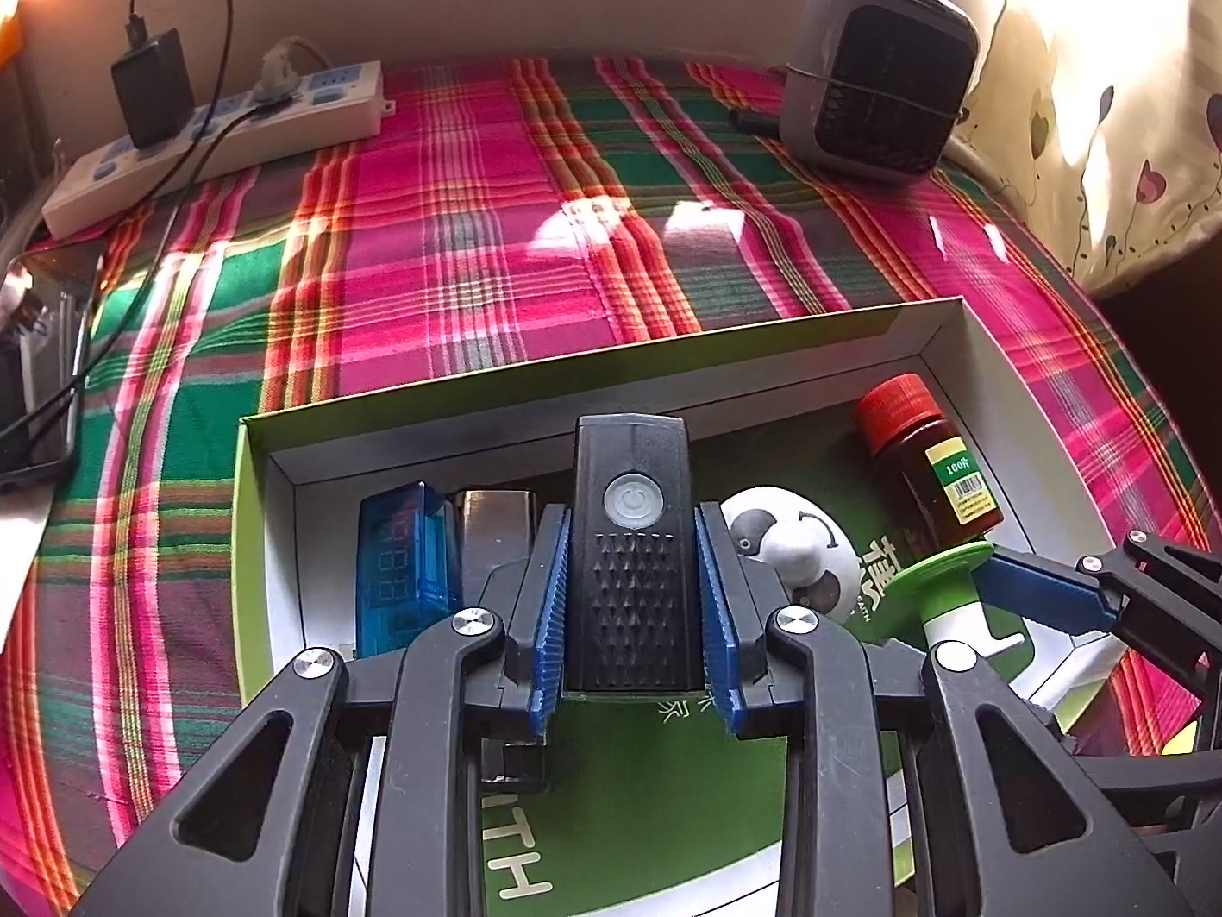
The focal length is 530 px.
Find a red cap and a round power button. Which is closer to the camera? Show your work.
Red cap: pixel (899, 400), depth: about 14.9 cm
Round power button: pixel (636, 502), depth: about 11.4 cm
Depths: 11.4 < 14.9
Closer: round power button
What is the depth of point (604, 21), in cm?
35.6
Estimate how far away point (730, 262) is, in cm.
22.4
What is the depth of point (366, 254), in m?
0.195
